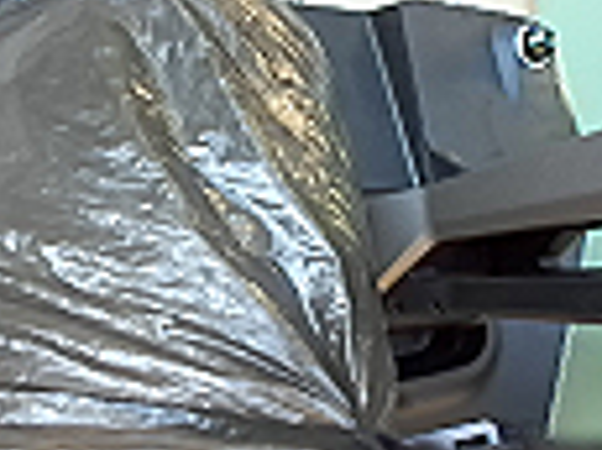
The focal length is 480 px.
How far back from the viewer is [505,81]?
1.930 feet

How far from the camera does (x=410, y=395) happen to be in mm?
450

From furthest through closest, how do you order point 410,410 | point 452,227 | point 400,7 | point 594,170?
point 400,7, point 410,410, point 452,227, point 594,170

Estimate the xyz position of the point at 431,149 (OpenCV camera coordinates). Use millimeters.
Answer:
(141, -82, 529)

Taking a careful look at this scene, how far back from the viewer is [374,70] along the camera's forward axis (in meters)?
0.57

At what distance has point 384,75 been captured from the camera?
57.0cm

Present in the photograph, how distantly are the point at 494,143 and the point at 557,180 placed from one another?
380 millimetres

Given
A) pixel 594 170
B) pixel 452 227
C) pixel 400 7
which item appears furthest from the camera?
pixel 400 7

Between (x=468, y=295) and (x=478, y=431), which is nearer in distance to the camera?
(x=468, y=295)

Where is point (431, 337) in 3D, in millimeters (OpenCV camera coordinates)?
(136, 118, 505)

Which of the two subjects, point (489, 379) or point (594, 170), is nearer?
point (594, 170)

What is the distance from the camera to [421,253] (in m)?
0.27

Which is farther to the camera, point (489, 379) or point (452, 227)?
point (489, 379)

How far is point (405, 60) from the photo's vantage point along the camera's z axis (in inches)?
21.76

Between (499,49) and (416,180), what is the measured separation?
208 mm

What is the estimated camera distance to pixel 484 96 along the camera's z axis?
57.1 centimetres

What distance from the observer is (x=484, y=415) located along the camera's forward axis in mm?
479

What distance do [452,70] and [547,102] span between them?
0.14 m

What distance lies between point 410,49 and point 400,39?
0.065 feet

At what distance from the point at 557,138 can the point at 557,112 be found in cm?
3.7

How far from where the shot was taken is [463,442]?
46.9cm

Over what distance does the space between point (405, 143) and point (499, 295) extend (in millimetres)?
327

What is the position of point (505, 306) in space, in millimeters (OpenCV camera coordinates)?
(101, 40, 243)
